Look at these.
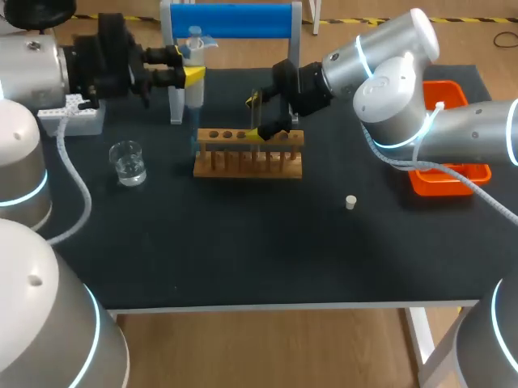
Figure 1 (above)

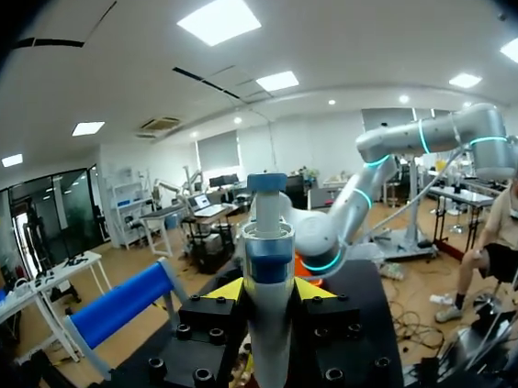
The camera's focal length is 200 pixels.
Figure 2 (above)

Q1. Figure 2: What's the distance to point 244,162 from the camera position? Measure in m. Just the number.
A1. 5.86

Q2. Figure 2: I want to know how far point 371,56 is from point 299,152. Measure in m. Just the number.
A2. 3.46

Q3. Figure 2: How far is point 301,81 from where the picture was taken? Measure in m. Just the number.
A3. 2.97

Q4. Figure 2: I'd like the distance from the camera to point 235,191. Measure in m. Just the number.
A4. 5.57

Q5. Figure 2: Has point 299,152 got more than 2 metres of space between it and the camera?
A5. yes

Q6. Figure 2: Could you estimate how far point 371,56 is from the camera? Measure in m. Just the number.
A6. 1.90

